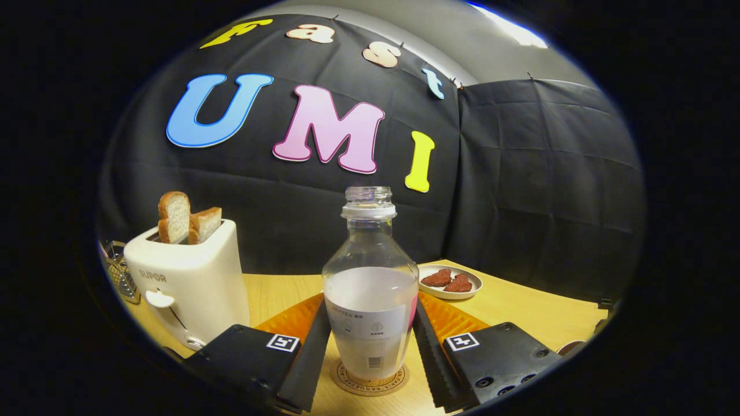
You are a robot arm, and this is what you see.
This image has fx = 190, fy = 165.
depth of pixel x=341, y=300
Measure in centimeters. Leave out the unit. -> 9
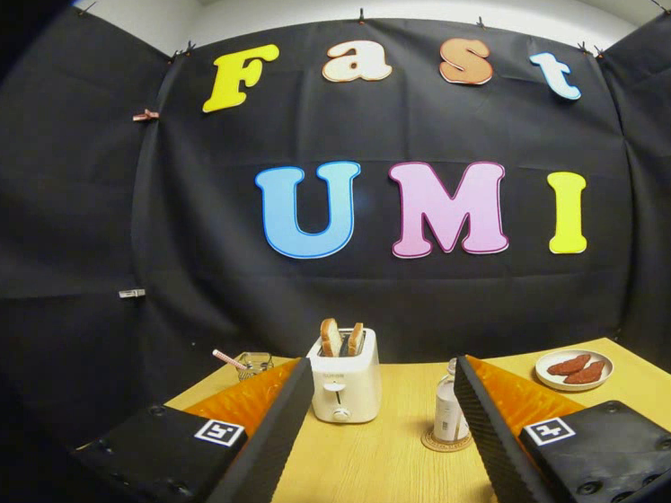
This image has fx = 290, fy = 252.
depth of pixel x=280, y=296
Measure in centimeters. Leave out the unit. -> 87
